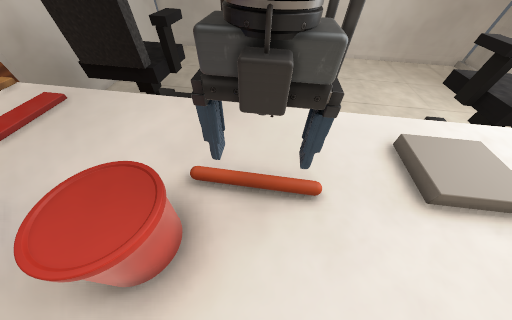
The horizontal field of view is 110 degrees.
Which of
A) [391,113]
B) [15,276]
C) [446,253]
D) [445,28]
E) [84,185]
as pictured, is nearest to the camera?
[84,185]

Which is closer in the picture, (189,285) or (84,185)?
(84,185)

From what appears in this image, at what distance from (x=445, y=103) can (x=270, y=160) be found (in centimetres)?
271.2

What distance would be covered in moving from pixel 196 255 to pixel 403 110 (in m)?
2.363

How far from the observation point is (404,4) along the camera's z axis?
2285mm

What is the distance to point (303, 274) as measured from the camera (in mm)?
202

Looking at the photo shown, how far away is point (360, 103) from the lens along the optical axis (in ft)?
6.271

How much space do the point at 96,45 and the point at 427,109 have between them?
2819 mm

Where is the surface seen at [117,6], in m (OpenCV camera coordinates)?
(-0.660, -0.732, 0.858)

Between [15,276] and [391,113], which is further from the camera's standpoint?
[391,113]

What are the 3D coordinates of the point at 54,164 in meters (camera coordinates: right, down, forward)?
(-0.326, 0.007, 0.291)

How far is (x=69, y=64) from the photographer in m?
1.557

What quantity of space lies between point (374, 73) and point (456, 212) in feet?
9.321

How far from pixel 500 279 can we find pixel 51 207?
0.464 meters

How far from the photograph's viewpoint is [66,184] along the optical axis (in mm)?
166

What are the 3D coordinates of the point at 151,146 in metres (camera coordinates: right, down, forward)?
(-0.189, -0.024, 0.326)

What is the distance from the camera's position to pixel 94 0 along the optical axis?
33.49 inches

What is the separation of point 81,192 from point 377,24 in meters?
3.481

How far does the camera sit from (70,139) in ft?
1.084

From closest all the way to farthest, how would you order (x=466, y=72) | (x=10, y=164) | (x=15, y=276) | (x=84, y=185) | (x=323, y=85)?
1. (x=323, y=85)
2. (x=84, y=185)
3. (x=15, y=276)
4. (x=10, y=164)
5. (x=466, y=72)

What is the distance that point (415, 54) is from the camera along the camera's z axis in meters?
2.665

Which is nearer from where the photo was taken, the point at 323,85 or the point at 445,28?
the point at 323,85

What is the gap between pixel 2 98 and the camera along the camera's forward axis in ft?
1.346
